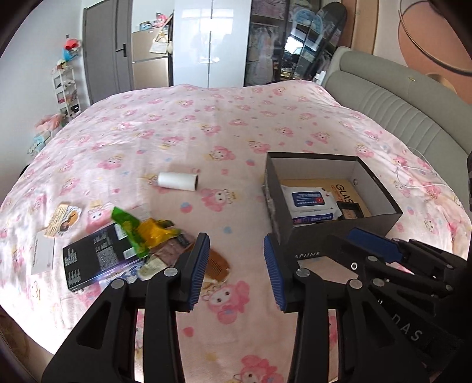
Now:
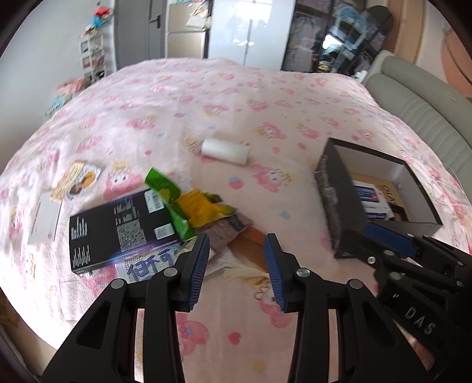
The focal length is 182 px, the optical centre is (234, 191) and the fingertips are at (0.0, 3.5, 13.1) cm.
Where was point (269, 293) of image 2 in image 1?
[215, 295]
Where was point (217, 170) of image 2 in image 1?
[172, 198]
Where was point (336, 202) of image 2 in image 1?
[274, 212]
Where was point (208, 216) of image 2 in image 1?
[159, 239]
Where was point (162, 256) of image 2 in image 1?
[131, 271]
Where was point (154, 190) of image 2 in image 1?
[118, 223]
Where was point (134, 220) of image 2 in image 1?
[109, 246]
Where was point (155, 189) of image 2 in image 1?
[119, 223]
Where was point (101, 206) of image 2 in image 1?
[84, 238]
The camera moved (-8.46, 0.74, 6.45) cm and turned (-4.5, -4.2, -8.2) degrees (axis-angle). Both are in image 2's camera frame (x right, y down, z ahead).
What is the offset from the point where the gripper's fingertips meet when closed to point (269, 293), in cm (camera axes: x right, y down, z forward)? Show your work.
Same point in image 1: (215, 295)
Lens distortion: too large to triangulate
Depth ≈ 22.0 cm
Right of the camera ≈ 4.9 cm
Down from the camera ≈ 14.1 cm
Offset = (right, down, depth) - fingertips = (4.9, 14.1, 22.0) - (0.0, 3.5, 13.1) = (4.9, 10.6, 8.9) cm
Would the fingertips close on that exact spot? no
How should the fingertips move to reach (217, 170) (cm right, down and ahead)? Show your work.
Same point in image 1: (172, 198)
Lens distortion: too large to triangulate
Depth ≈ 36.5 cm
Right of the camera ≈ -3.4 cm
Down from the camera ≈ -4.4 cm
Offset = (right, down, depth) - fingertips = (-3.4, -4.4, 36.5) - (0.0, 3.5, 13.1) = (-3.4, -7.9, 23.4) cm
Would the fingertips close on that exact spot? no
